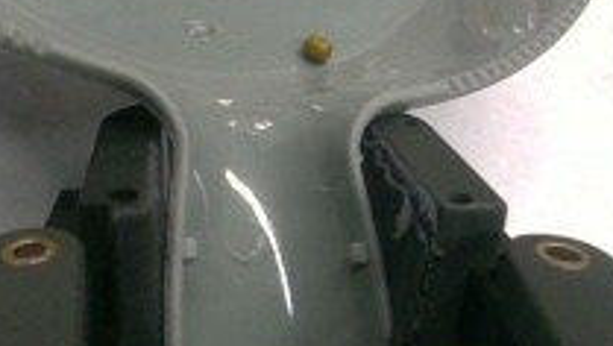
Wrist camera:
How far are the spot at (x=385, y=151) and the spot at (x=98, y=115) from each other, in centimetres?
7.8 cm

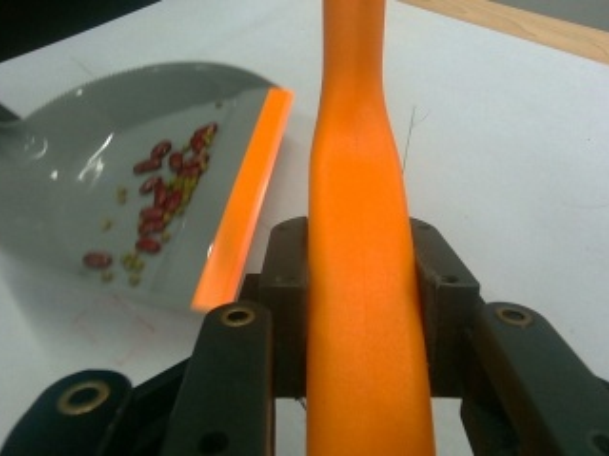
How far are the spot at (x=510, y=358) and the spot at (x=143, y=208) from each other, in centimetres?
23.2 cm

